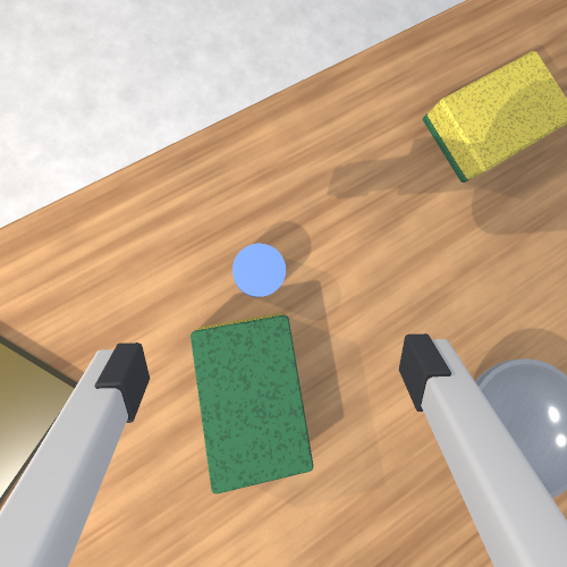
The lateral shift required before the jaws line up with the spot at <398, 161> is 0.09 m to the right.
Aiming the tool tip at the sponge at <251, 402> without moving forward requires 0.01 m to the left and 0.08 m down.
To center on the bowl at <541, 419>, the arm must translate right.
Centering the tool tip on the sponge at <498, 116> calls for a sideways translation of 0.16 m to the right.
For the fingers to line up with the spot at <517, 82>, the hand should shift 0.18 m to the right.
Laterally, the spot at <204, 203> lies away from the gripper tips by 0.05 m to the left.
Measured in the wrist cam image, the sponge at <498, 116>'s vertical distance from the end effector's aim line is 0.05 m up.
